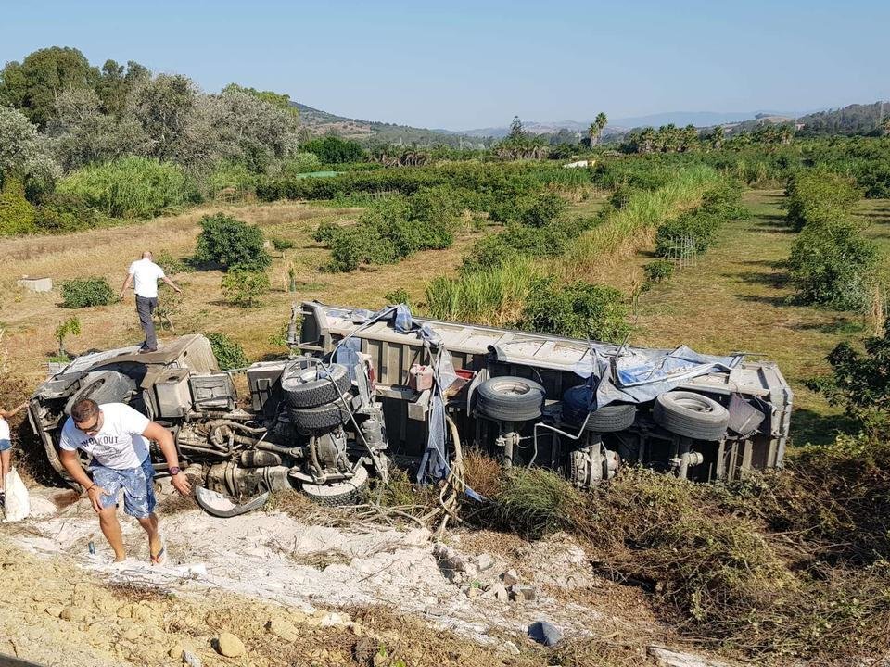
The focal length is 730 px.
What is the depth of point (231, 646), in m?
4.49
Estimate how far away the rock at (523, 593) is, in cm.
570.7
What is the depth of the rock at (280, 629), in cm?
478.5
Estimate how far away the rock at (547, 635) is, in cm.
510.2
